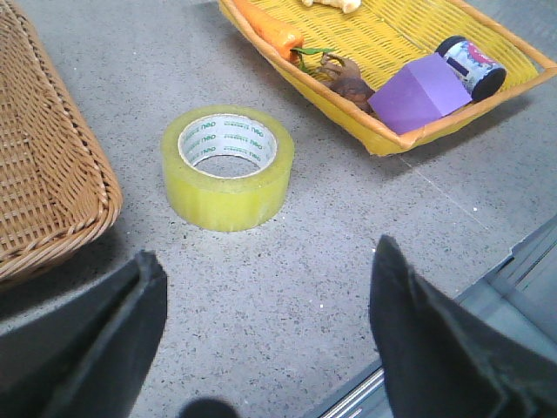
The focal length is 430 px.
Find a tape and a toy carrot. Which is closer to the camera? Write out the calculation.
Tape: pixel (213, 202), depth: about 32.8 cm
Toy carrot: pixel (279, 34), depth: about 50.3 cm
Depths: 32.8 < 50.3
Closer to the camera: tape
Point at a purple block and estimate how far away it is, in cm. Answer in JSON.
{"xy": [424, 91], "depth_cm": 39.0}
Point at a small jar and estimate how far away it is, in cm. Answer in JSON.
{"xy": [480, 73], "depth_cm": 48.5}
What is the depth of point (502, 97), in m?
0.42
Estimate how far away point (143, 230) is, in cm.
34.4
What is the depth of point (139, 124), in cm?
43.3
